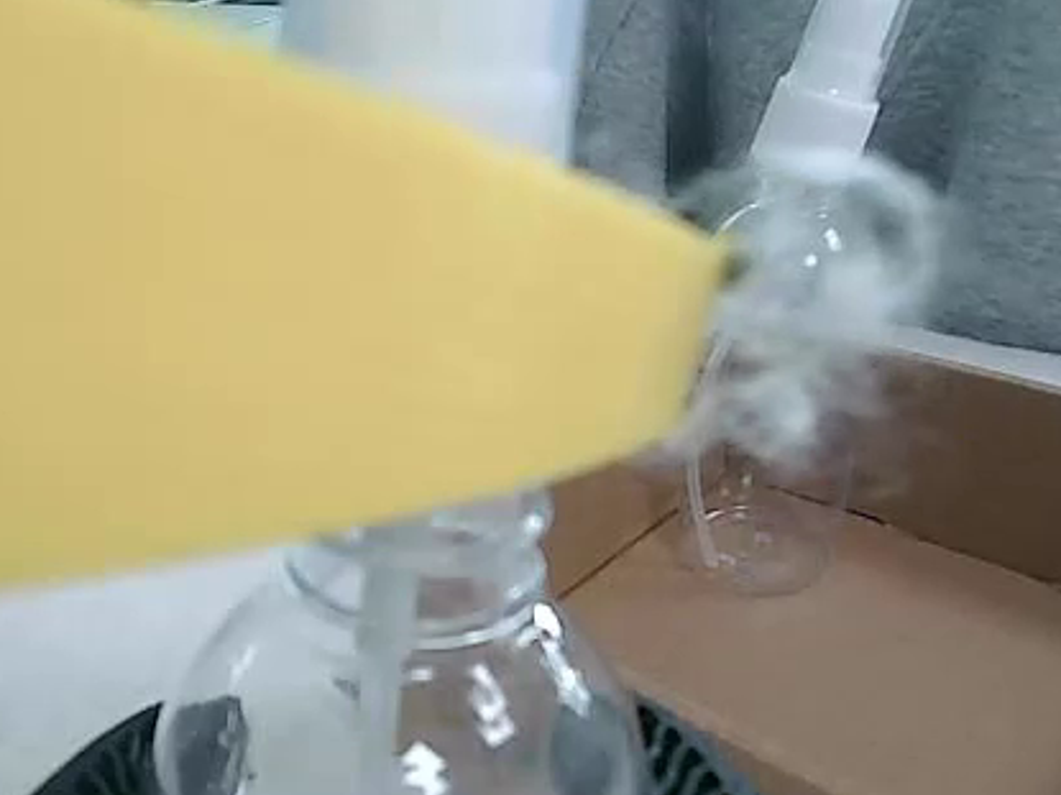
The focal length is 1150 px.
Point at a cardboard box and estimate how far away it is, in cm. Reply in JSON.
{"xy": [967, 717], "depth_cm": 28.8}
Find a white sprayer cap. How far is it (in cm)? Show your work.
Pixel: (827, 103)
Endpoints: (799, 51), (879, 84)
Apparent size = √((879 − 799)² + (84 − 51)²) = 87 px
Physical size ≈ 1.8 cm
Depth = focal length × physical size / apparent size = 1150 × 1.8 / 87 = 23.8 cm
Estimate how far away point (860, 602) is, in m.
0.323
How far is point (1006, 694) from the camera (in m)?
0.292
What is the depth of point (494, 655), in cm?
9.6
